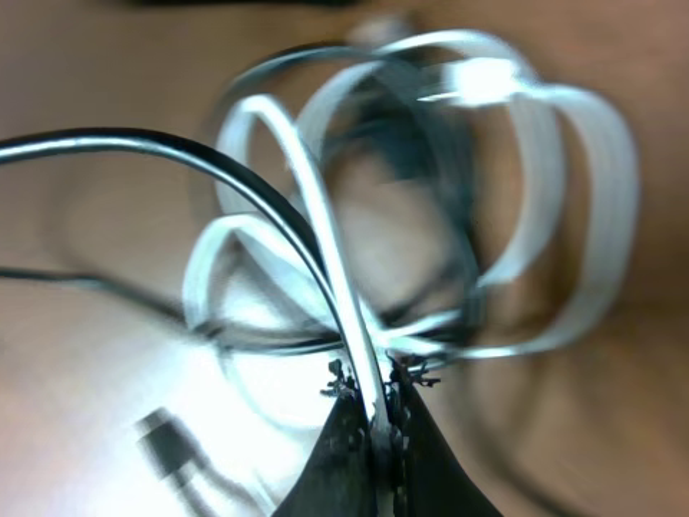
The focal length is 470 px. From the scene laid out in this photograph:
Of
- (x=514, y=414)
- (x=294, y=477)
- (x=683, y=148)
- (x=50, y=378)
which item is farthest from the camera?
(x=50, y=378)

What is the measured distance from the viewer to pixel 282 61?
0.552ft

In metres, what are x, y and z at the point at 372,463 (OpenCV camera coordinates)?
(0.004, 0.030, 0.068)

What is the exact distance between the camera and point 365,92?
6.31 inches

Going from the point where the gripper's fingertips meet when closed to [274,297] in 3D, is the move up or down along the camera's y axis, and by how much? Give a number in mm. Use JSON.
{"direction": "up", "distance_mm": 20}

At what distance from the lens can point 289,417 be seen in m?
0.178

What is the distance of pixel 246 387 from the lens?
0.599ft

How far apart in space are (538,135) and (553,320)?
0.060m

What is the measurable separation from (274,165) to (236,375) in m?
0.082

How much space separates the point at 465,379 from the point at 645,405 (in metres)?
0.056

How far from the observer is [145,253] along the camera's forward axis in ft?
0.628

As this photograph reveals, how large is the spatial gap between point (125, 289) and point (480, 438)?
0.150m

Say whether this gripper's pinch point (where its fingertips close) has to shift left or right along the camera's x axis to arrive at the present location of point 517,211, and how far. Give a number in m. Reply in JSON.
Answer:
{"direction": "right", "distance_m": 0.052}

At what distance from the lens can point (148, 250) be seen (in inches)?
7.51

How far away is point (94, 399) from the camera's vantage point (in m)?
0.205

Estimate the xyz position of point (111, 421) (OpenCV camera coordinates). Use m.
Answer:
(-0.099, 0.070, 0.203)

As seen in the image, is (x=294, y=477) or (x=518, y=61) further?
(x=294, y=477)

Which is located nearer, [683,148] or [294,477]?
[683,148]

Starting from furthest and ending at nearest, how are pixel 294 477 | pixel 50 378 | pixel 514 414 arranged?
pixel 50 378
pixel 294 477
pixel 514 414

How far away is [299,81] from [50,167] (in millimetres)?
116

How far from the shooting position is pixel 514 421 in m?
0.154

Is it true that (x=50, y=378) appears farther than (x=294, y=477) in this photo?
Yes

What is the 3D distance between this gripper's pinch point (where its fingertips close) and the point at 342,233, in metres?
0.083

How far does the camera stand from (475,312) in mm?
155

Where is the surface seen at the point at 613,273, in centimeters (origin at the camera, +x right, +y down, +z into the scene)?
(8.5, 0.5, 14.2)

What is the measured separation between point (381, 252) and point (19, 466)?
0.198m

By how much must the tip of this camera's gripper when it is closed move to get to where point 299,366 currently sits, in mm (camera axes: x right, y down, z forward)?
(-21, 6, 79)
